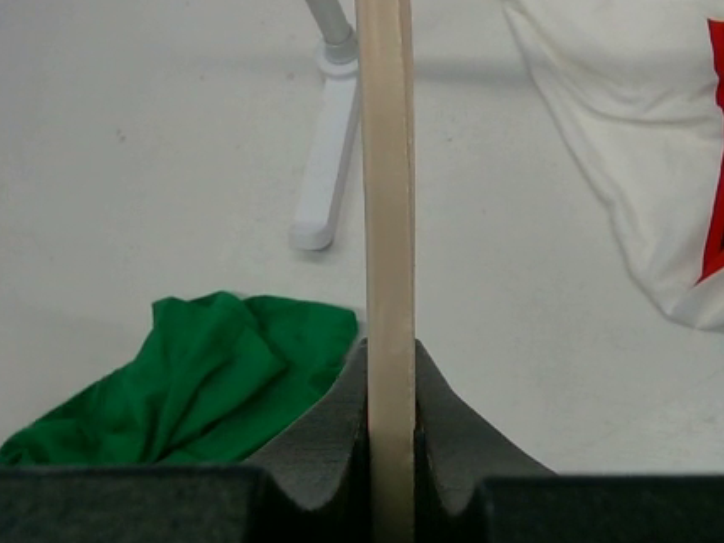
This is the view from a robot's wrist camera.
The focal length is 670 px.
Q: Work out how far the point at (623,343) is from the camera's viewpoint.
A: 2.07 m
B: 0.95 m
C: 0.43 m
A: C
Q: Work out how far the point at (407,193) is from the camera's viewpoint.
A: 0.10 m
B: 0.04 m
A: A
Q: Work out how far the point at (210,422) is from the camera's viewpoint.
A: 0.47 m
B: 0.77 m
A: A
